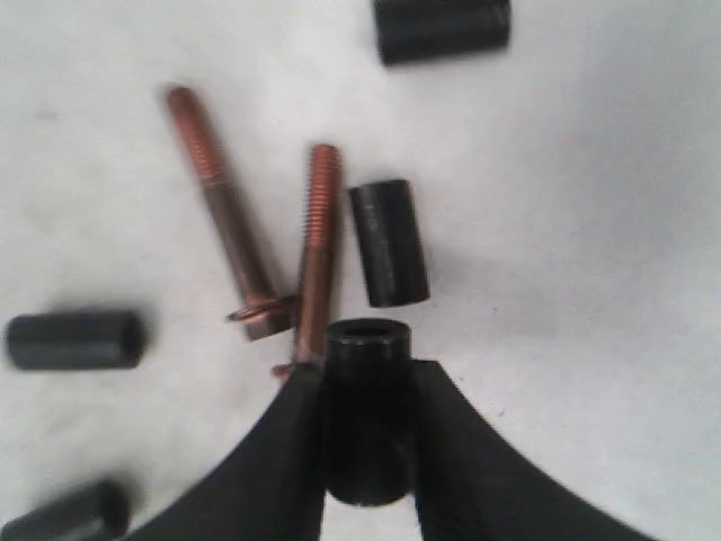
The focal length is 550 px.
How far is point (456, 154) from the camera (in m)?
0.15
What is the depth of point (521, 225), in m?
0.15
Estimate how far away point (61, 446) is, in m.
0.17
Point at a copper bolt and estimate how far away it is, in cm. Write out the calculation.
Location: (266, 315)
Opposite edges: (175, 126), (272, 334)
Size in the image = √((272 - 175)² + (334 - 126)²) = 230 px
Physical size ≈ 6.2 cm
Distance = focal length × physical size / size in the image = 550 × 6.2 / 230 = 14.8 cm
